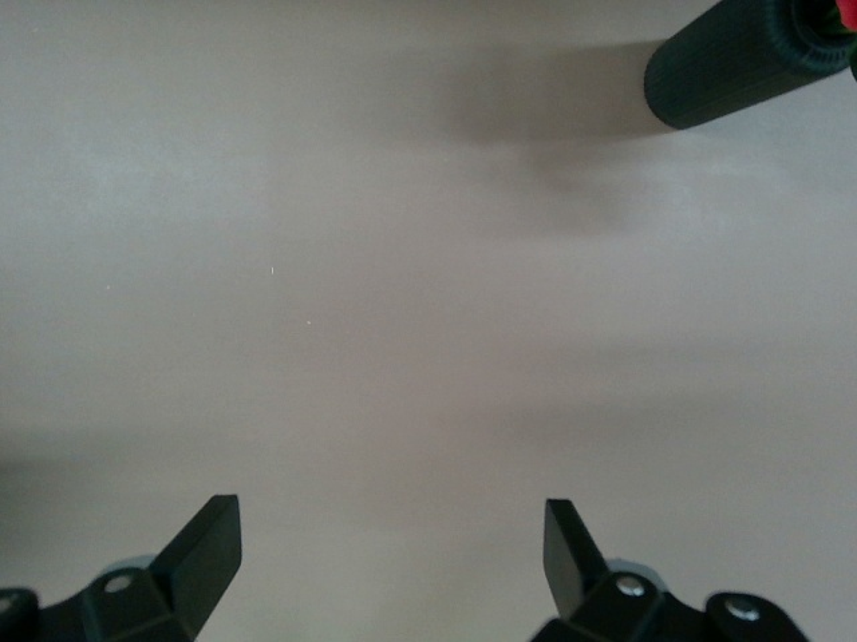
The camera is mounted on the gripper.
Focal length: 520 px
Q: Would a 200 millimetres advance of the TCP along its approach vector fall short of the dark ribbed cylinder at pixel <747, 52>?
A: yep
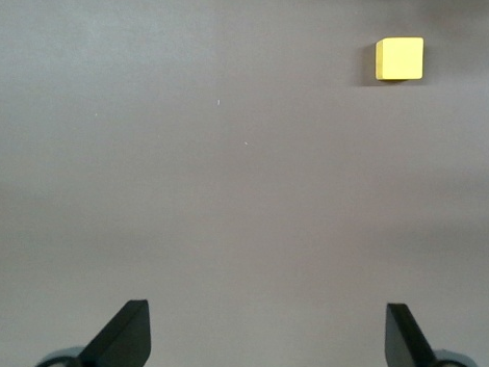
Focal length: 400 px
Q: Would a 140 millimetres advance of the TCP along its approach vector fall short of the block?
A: yep
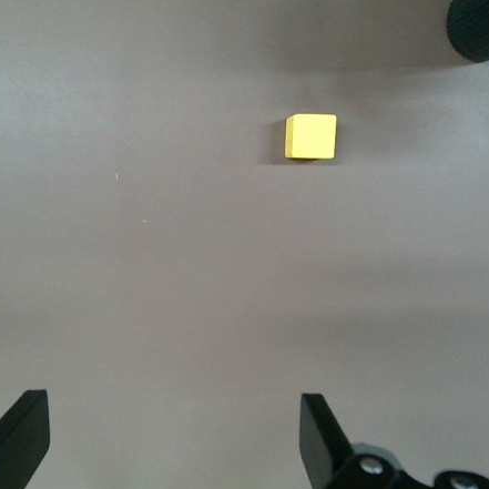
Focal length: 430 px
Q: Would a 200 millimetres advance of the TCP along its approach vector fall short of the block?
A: yep
